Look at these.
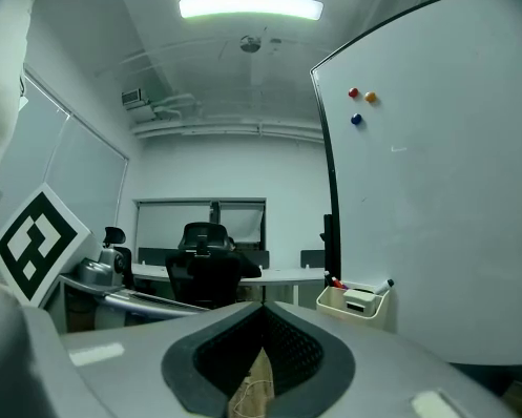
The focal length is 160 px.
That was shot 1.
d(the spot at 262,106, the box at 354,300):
2.87 m
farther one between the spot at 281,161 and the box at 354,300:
the spot at 281,161
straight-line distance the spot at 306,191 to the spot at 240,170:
1.02 m
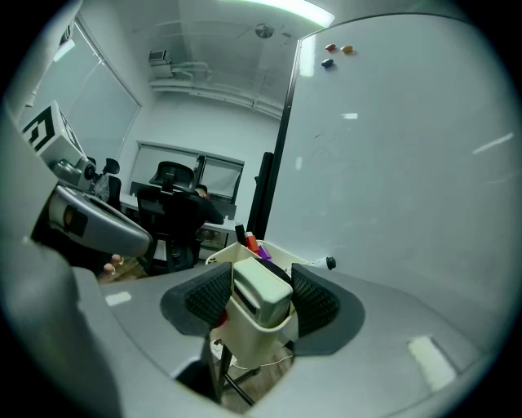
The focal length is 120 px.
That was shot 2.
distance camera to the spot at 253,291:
0.08 m
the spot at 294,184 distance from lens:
0.19 m
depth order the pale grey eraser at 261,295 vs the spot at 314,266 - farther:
the spot at 314,266
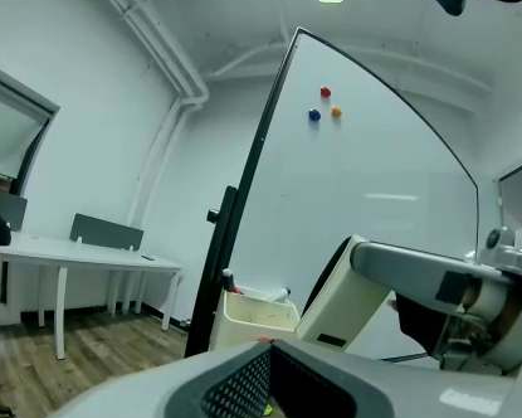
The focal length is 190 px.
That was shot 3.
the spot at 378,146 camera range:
0.47 m
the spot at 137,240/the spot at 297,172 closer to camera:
the spot at 297,172
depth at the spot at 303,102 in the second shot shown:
0.20 m
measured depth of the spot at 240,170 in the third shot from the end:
2.35 m
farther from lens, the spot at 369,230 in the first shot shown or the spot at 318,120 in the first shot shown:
the spot at 318,120 in the first shot shown
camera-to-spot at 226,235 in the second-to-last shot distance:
2.21 m
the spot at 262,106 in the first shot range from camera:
2.41 m
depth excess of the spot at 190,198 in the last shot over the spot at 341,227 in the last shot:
1.73 m
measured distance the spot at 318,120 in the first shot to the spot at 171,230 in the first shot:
2.82 m
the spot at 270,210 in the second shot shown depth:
0.22 m
